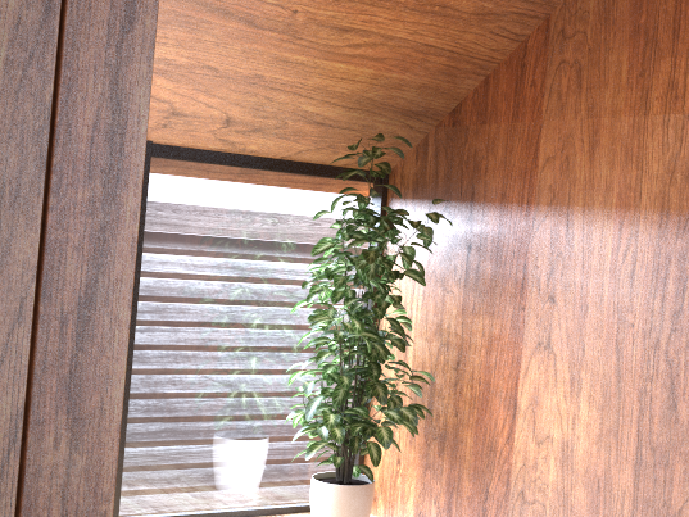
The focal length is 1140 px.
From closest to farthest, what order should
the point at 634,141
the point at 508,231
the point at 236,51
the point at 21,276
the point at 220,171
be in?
the point at 21,276 → the point at 634,141 → the point at 236,51 → the point at 508,231 → the point at 220,171

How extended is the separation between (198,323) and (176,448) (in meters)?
0.52

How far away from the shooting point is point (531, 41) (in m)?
4.44

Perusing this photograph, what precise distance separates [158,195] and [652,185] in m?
2.00

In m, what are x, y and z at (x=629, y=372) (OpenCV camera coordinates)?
(0.99, 0.40, 3.90)

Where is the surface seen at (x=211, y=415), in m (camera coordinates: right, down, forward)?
(-0.56, 0.66, 4.89)

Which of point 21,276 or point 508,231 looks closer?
point 21,276

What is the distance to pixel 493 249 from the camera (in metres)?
4.57

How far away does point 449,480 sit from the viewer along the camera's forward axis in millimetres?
4723

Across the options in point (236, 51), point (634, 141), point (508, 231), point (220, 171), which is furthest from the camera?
point (220, 171)

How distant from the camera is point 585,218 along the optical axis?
413 centimetres

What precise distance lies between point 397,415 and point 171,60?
5.25ft

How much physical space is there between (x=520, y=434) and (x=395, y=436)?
0.84m

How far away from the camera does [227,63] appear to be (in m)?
4.25

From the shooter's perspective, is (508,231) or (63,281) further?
(508,231)

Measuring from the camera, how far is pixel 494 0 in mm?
4213

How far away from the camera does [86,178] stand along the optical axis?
1.41 meters

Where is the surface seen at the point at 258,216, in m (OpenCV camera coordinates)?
(-0.37, -0.18, 4.94)

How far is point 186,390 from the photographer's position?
15.8 ft

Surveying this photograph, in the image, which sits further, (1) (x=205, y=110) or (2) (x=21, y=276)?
(1) (x=205, y=110)

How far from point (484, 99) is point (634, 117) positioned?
2.86 ft

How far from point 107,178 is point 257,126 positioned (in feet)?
10.8

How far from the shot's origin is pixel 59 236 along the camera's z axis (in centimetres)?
140
